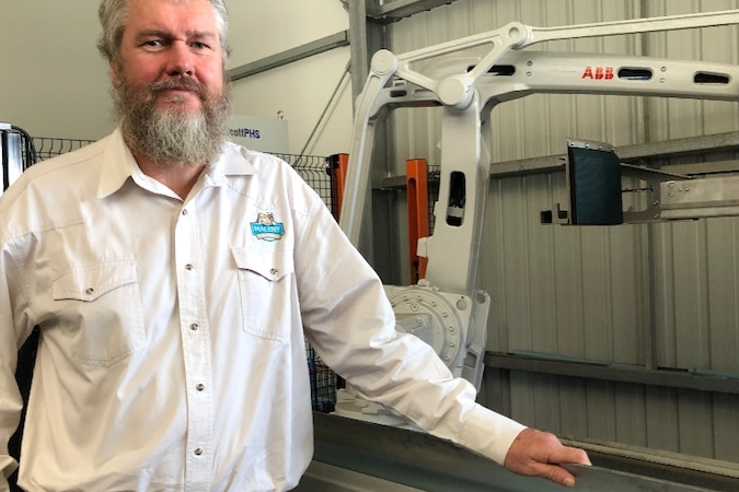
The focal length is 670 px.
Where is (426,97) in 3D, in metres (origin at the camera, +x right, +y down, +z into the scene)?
(0.21, -0.56, 2.56)

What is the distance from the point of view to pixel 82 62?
4.86m

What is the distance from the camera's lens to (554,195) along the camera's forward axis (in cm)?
338

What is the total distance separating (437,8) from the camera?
3813mm

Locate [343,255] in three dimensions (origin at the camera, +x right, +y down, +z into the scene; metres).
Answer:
(-0.05, 0.02, 1.31)

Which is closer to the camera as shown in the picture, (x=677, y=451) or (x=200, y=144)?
(x=200, y=144)

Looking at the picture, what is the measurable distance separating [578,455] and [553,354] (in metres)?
2.49

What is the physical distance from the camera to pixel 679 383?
295cm

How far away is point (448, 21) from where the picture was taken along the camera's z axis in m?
3.77

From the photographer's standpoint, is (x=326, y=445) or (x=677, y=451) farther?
(x=677, y=451)

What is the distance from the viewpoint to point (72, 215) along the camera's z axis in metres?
1.18

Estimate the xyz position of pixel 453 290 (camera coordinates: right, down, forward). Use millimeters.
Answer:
(300, 159, 2423)

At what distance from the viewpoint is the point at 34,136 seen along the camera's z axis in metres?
4.62

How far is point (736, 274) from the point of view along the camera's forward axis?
2.87m

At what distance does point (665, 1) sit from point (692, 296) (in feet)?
4.25

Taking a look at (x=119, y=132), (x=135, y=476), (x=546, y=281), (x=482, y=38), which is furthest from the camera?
(x=546, y=281)

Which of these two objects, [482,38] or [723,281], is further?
[723,281]

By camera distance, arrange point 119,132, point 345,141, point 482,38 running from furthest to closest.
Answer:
point 345,141 → point 482,38 → point 119,132

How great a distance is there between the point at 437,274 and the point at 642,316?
122 cm

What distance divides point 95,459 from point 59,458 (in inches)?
3.1

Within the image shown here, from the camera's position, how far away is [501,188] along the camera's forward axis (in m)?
3.59

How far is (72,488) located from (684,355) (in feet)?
8.83

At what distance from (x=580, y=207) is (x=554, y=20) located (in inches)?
65.8
